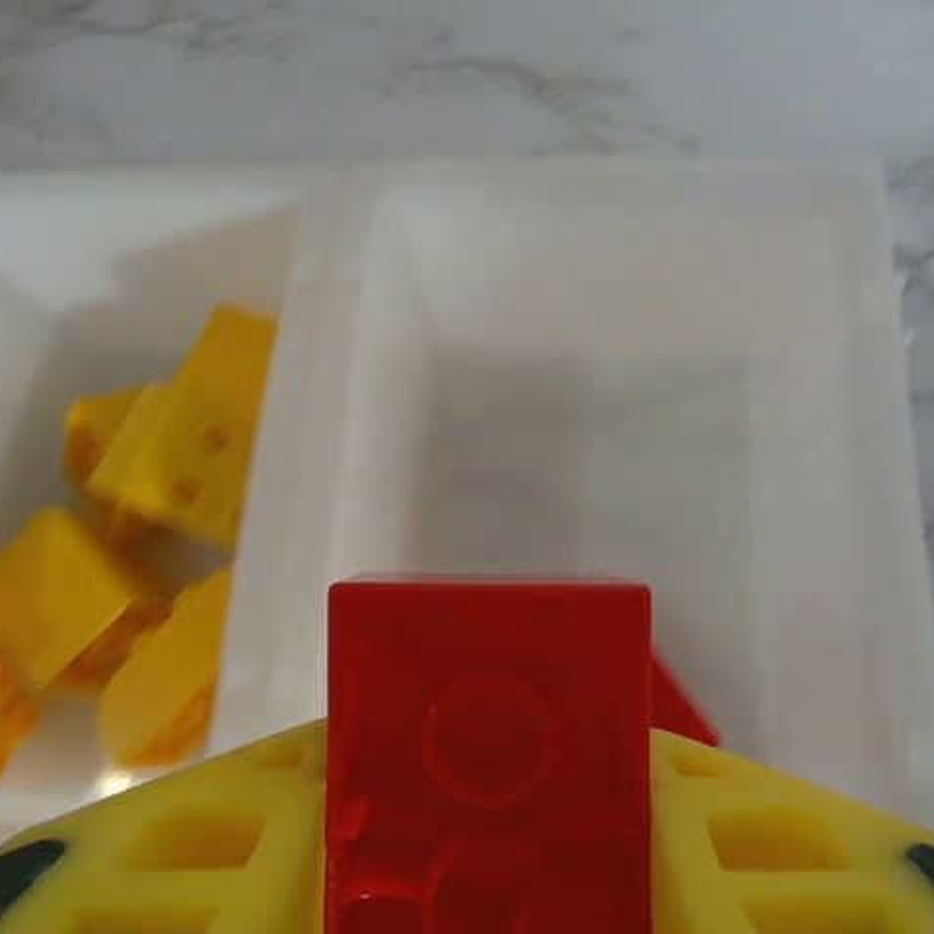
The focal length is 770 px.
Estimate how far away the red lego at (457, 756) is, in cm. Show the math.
True span ≈ 3.0 cm
Edges: (327, 756), (648, 756)
Span in pixels = 648 − 327 = 321 px
Depth = focal length × true span ÷ span in pixels = 770 × 3.0 ÷ 321 = 7.2 cm
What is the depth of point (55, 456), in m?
0.24
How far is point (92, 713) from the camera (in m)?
0.22
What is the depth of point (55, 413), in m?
0.24
